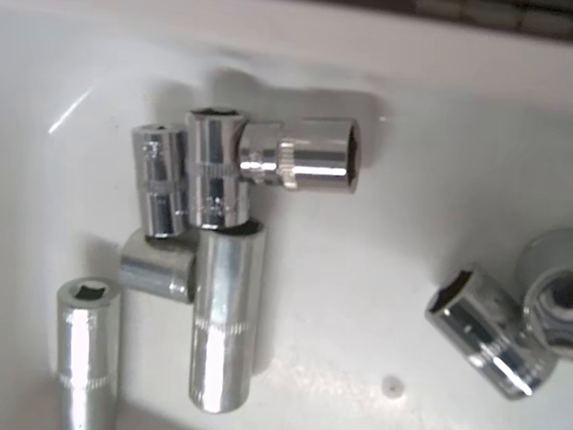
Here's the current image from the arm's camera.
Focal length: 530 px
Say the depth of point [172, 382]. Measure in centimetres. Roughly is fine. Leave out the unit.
16
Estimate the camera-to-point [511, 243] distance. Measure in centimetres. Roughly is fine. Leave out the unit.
12
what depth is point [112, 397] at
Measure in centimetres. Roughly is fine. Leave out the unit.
16
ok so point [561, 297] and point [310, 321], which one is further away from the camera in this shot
point [310, 321]
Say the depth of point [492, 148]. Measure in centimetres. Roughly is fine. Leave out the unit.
11
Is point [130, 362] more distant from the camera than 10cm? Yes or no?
yes
